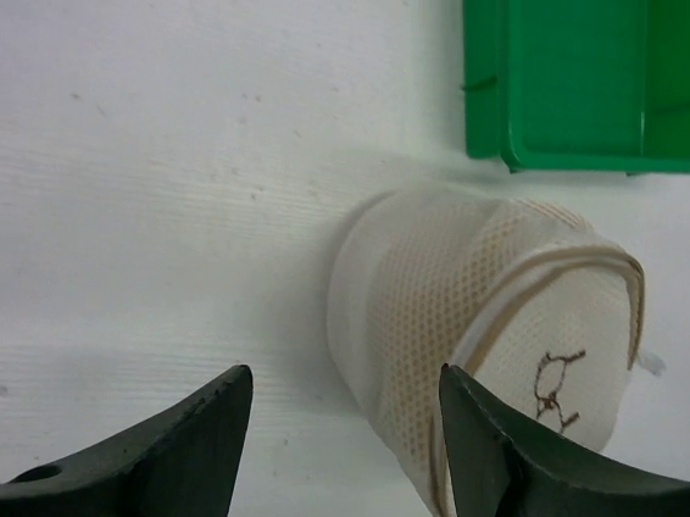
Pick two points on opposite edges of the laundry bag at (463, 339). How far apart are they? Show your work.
Real size ≈ 16.1 cm
Edges: (359, 403), (618, 245)
Size in pixels = √((618 - 359)² + (403 - 245)²) = 303 px
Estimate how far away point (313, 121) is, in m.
0.30
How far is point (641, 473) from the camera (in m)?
0.07
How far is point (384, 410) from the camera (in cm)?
24.3
